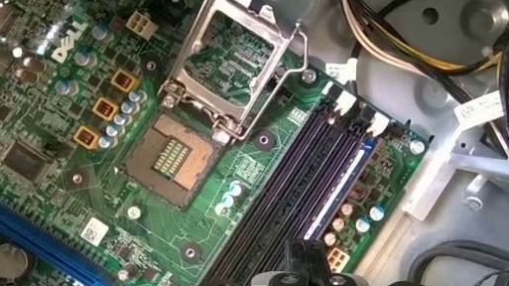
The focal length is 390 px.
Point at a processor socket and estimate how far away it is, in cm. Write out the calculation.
Pixel: (174, 156)
Edges: (140, 140), (201, 179)
Apparent size = sqrt((201 - 140)^2 + (179 - 140)^2) = 72 px
Physical size ≈ 4.0 cm
Depth = focal length * physical size / apparent size = 390 * 4.0 / 72 = 21.7 cm
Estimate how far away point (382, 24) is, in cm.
21.4
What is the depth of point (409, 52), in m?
0.218
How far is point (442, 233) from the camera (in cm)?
23.6
